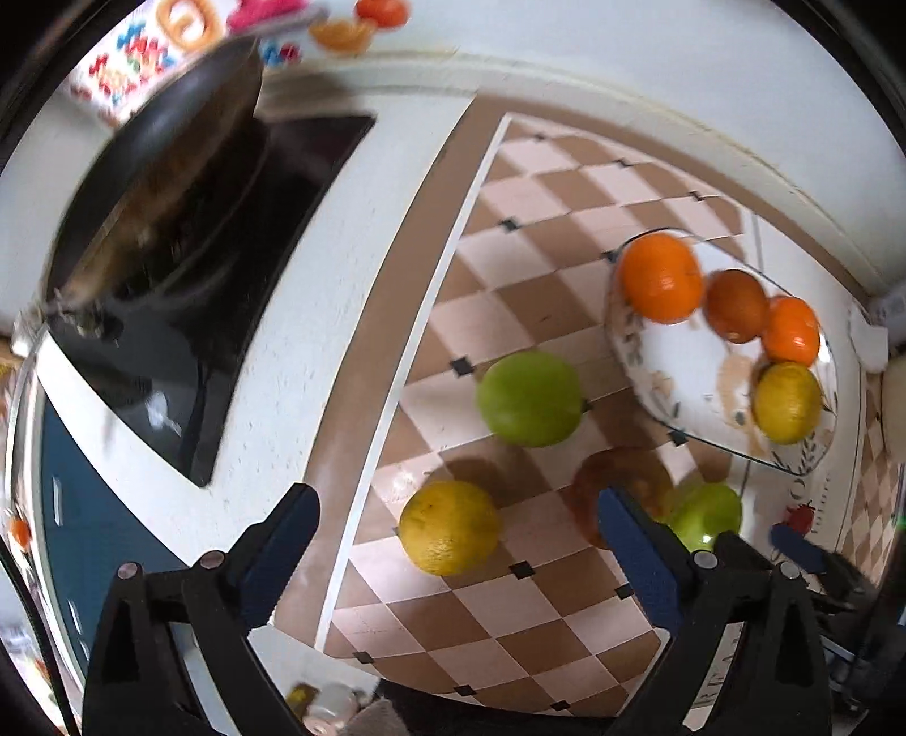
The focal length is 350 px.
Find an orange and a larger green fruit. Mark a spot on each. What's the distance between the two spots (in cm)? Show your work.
Orange: pixel (662, 282), depth ≈ 18.1 cm
Larger green fruit: pixel (530, 394), depth ≈ 18.2 cm
Difference in the image plane ≈ 11.2 cm
Depth difference = 18.2 − 18.1 = 0.1 cm
Total distance = √(difference in the image plane² + depth difference²) = √(11.2² + 0.1²) = 11.2 cm
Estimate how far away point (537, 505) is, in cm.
22.0
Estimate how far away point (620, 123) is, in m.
0.26
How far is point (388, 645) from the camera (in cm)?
20.9
